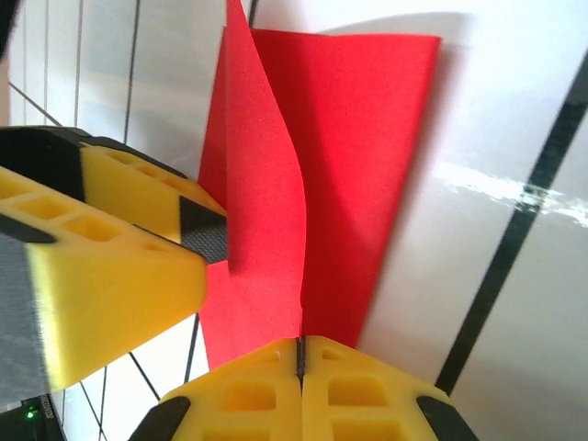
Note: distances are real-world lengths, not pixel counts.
From the spot at pixel [279, 424] to the spot at pixel [199, 292] it is 2 in.
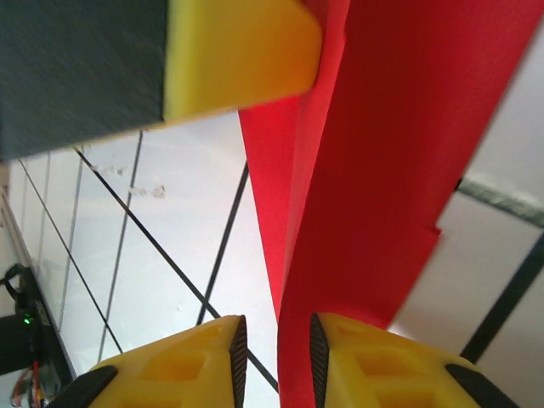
From the spot at pixel [195, 158] to the spot at pixel [264, 124] it is 2 in.
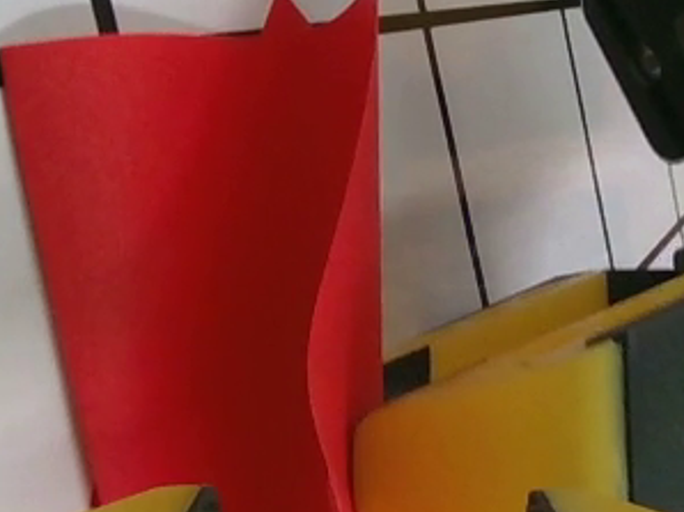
From the spot at pixel [568, 400] to the spot at pixel [609, 249] it is 8 in.
